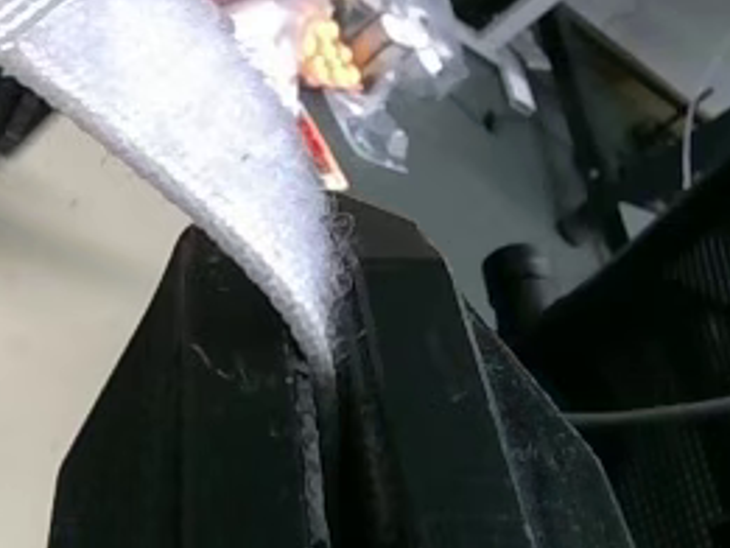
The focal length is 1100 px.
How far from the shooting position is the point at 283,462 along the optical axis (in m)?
0.06

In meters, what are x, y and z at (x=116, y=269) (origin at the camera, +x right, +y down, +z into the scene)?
(-0.043, -0.001, 0.186)

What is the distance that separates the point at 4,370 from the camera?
159 millimetres

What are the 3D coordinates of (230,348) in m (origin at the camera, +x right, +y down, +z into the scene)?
(-0.009, 0.005, 0.070)

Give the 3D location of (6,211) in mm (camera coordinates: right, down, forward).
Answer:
(-58, -10, 173)

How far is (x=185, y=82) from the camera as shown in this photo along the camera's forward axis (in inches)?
2.92

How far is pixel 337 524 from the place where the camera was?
0.07m

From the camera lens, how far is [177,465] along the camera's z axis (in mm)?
64

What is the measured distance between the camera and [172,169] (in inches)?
2.76

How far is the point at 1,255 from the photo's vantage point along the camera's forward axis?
0.17 metres

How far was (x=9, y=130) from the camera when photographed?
0.17 metres

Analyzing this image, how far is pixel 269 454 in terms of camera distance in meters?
0.06
